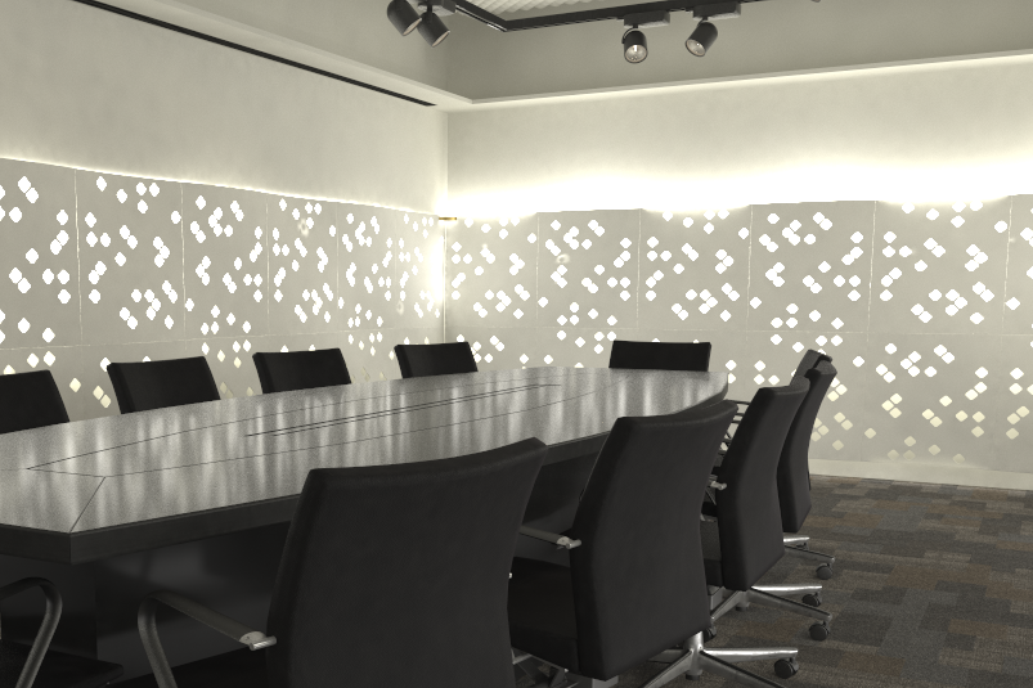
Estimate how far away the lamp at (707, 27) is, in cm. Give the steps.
Edge pixels: (737, 1), (690, 53)
True size ≈ 27.3 cm
Size in pixels = sqrt((737 - 690)^2 + (53 - 1)^2) = 70 px
Focal length ≈ 1140 px
Depth = focal length * true size / size in pixels = 1140 * 27.3 / 70 = 444.6 cm
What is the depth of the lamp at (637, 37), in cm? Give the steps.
Edge pixels: (641, 12), (641, 62)
True size ≈ 20.1 cm
Size in pixels = 62 - 12 = 50 px
Depth = focal length * true size / size in pixels = 1140 * 20.1 / 50 = 458.3 cm
